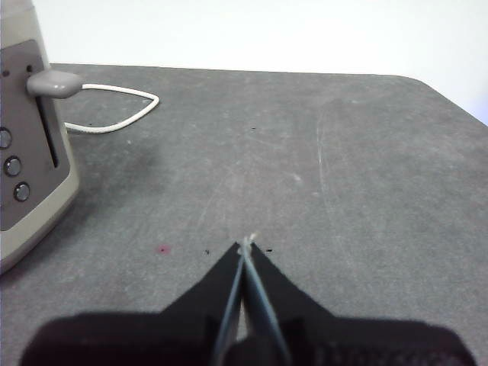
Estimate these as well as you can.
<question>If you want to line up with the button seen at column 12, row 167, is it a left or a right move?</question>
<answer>Left</answer>
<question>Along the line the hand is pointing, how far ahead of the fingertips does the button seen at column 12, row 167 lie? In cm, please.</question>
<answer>10.5 cm</answer>
